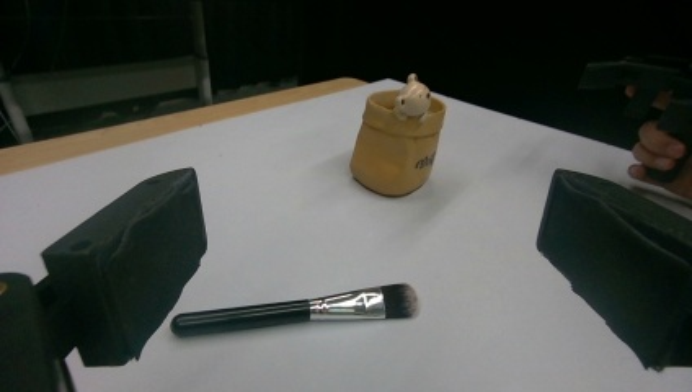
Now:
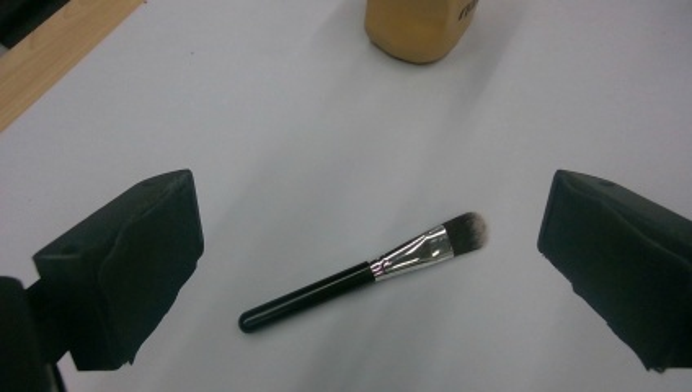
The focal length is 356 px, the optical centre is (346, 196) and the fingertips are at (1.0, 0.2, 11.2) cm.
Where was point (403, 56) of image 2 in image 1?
[375, 187]
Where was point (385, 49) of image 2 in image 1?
[362, 182]
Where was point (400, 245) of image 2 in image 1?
[339, 293]
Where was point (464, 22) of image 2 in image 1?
[421, 172]
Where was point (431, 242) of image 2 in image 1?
[366, 299]
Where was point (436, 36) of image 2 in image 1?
[399, 175]
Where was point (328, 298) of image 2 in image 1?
[263, 322]
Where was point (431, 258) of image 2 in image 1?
[364, 313]
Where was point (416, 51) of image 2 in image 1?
[384, 184]
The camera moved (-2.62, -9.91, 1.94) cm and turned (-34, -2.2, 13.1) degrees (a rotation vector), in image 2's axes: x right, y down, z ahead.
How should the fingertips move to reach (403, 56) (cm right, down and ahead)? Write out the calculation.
Match in image 1: (375, 187)
Lens distortion: small
With the camera's turn undone = (375, 187) rotated by (34, 2.2, -13.1) degrees = (365, -67)
Disparity in y = -67 - 56 = -123 px
Pixels from centre = -67 - 196 = -263 px
Depth = (focal length * move down - pixels from centre * move ahead) / disparity = (356 * (-9.91) - (-263) * 1.94) / (-123) = (-3527.96 - (-510.22)) / (-123) = -3017.74 / (-123) = 24.5 cm
Right of the camera = (x - centre x) * depth / focal length = (403 - 346) * 24.5 / 356 = 3.9 cm
Down from the camera = (y - centre y) * depth / focal length = (56 - 196) * 24.5 / 356 = -9.6 cm
From the fingertips = (right, down, depth) - fingertips = (3.9, -9.6, 24.5) - (1.0, 0.2, 11.2) = (2.9, -9.8, 13.3) cm
Between the fingers? no
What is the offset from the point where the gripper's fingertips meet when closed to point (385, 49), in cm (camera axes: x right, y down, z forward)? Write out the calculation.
Match in image 1: (362, 182)
Lens distortion: small
With the camera's turn undone = (362, 182) rotated by (34, 2.2, -13.1) degrees = (348, -70)
Disparity in y = -70 - 49 = -119 px
Pixels from centre = -70 - 196 = -266 px
Depth = (focal length * move down - pixels from centre * move ahead) / disparity = (356 * (-9.91) - (-266) * 1.94) / (-119) = (-3527.96 - (-516.04)) / (-119) = -3011.92 / (-119) = 25.3 cm
Right of the camera = (x - centre x) * depth / focal length = (385 - 346) * 25.3 / 356 = 2.8 cm
Down from the camera = (y - centre y) * depth / focal length = (49 - 196) * 25.3 / 356 = -10.4 cm
From the fingertips = (right, down, depth) - fingertips = (2.8, -10.4, 25.3) - (1.0, 0.2, 11.2) = (1.8, -10.6, 14.1) cm
Between the fingers? no
